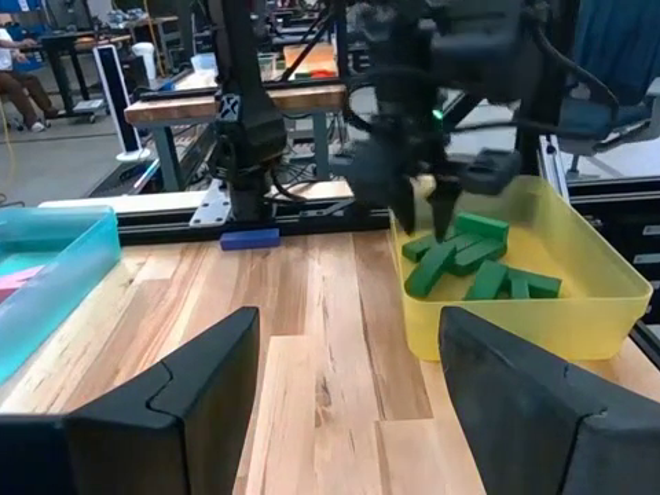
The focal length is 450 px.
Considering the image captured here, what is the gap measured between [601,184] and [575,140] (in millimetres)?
1849

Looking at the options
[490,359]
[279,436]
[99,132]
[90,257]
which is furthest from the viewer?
[99,132]

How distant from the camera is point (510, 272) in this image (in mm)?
452

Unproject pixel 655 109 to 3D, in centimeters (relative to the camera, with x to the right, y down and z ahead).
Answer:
(157.8, -67.1, 220.4)

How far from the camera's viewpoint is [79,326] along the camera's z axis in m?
0.451

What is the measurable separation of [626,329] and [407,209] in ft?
0.706

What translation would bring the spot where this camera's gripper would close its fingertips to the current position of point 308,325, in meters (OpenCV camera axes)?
(-0.027, 0.055, 0.322)

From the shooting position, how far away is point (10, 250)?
58.6 centimetres

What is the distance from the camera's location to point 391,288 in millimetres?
478

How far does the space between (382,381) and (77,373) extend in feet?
0.895

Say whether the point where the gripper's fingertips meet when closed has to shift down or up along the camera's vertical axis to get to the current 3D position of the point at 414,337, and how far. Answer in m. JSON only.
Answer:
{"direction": "down", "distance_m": 0.054}

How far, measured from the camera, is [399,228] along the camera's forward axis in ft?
1.894

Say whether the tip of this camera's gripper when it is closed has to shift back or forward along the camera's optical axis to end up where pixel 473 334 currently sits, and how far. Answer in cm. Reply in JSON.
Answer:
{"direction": "back", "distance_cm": 2.0}

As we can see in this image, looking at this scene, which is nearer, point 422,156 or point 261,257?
point 422,156

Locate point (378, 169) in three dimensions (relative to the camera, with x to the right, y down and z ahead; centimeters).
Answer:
(4.1, -6.5, 37.5)

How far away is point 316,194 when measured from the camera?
67.5 centimetres

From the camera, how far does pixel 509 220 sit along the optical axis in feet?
1.878

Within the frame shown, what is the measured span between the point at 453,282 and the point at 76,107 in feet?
18.957

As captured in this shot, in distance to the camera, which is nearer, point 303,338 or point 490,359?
point 490,359

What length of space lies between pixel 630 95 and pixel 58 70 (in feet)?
17.311

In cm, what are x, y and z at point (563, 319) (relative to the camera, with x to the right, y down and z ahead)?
(18.0, 5.6, 34.8)

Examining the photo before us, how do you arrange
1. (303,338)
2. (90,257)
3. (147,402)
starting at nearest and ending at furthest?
1. (147,402)
2. (303,338)
3. (90,257)

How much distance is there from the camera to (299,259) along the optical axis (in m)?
0.546

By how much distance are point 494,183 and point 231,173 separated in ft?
1.075

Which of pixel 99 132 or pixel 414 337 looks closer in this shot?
pixel 414 337

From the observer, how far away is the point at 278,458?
306mm

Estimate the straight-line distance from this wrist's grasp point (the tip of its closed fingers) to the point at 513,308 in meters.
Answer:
0.271
